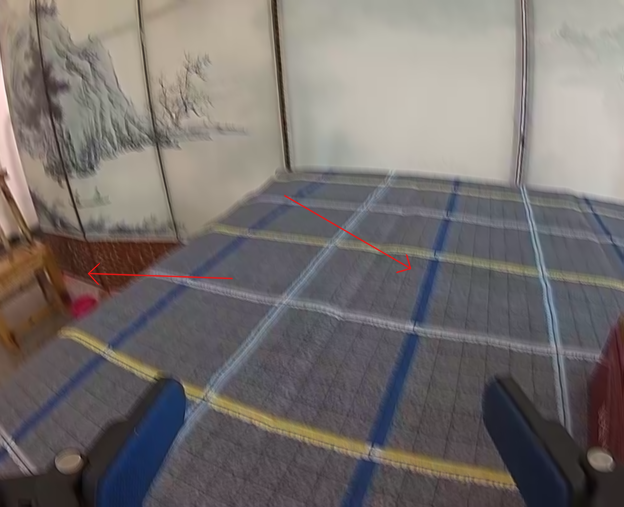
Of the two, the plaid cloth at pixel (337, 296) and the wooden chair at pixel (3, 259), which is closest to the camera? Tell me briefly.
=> The plaid cloth is nearer.
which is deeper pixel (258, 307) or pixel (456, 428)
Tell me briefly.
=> My answer is pixel (258, 307).
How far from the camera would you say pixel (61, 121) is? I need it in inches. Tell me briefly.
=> 45.2 in from the camera.
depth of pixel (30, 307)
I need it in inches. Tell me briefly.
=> The depth is 60.5 in.
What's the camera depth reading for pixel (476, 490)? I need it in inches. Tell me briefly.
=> It's about 5.6 in away.
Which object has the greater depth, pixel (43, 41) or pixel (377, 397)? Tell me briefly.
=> That would be pixel (43, 41).
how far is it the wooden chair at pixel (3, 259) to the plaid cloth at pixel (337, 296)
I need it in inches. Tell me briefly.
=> I'd say 70.0 in.
